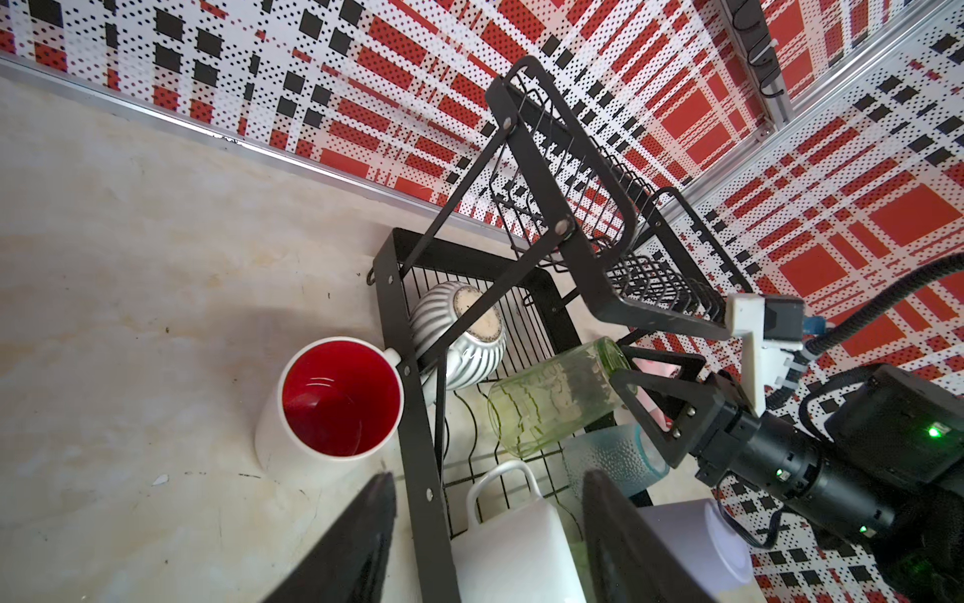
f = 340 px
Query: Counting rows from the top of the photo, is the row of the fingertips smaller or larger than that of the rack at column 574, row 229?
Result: The row number is larger for the fingertips.
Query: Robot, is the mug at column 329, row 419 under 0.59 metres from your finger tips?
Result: yes
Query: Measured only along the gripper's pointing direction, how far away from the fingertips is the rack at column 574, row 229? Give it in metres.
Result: About 0.127 metres along the axis.
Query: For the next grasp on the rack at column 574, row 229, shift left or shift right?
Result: right
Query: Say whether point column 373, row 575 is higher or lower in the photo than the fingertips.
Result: In the photo, point column 373, row 575 appears lower than the fingertips.
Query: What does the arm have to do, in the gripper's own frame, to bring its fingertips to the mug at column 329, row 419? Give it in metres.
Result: The TCP reaches the mug at column 329, row 419 after a tool-frame translation of 0.134 metres to the left, 0.128 metres down and 0.151 metres forward.
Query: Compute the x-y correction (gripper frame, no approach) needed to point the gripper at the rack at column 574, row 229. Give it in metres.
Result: It's 0.050 metres to the right and 0.034 metres up in the gripper's frame.
